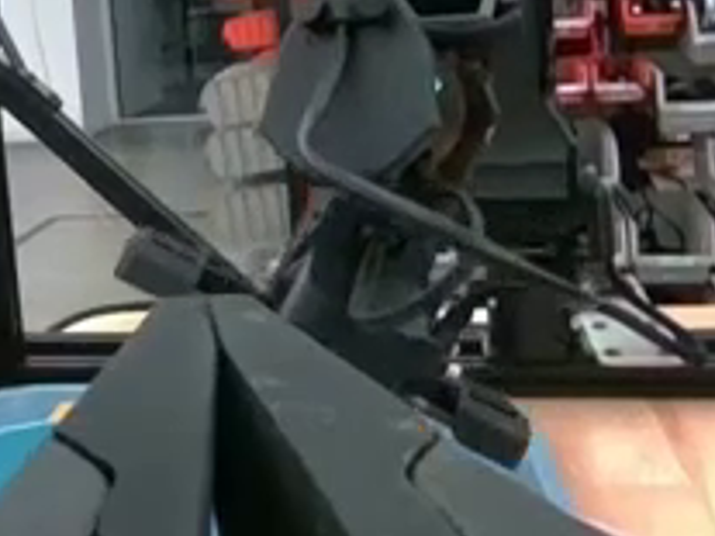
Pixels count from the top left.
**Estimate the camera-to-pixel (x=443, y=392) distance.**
48.8 cm

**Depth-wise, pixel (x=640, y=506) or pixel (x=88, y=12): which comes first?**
pixel (x=640, y=506)

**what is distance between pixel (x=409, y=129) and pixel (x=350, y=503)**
34.3 cm

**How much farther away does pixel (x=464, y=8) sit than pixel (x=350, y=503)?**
41.8 cm

